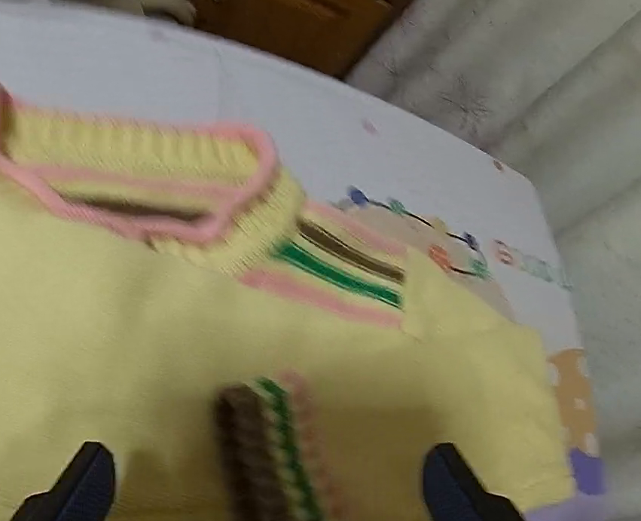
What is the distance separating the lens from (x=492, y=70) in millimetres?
659

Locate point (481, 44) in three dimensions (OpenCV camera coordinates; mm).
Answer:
(261, -348, 651)

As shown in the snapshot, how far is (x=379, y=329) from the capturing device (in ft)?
0.710

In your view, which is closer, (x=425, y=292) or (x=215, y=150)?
(x=215, y=150)

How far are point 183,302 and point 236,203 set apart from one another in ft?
0.177

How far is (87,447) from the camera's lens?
9.2 cm

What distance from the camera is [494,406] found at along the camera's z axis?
0.225 metres

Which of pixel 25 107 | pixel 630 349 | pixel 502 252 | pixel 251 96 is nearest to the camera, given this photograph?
pixel 25 107

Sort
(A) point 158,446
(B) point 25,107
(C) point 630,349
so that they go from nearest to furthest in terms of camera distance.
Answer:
1. (A) point 158,446
2. (B) point 25,107
3. (C) point 630,349

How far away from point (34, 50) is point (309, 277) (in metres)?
0.193

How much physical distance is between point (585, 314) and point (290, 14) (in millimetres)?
727

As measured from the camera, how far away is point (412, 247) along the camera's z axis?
275mm

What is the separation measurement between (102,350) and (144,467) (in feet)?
0.132

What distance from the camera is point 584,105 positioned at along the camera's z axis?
47.8 centimetres

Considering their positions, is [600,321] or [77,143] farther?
[600,321]

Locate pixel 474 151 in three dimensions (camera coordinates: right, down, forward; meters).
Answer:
(0.136, -0.098, 0.386)

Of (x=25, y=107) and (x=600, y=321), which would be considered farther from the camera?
(x=600, y=321)

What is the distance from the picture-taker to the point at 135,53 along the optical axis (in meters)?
0.233

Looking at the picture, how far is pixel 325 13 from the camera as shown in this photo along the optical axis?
812mm

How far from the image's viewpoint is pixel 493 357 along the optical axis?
0.803 feet

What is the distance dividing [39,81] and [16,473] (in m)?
0.185

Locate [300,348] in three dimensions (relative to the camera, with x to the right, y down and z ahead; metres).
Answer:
(-0.008, 0.035, 0.180)

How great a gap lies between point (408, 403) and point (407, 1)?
0.834 meters
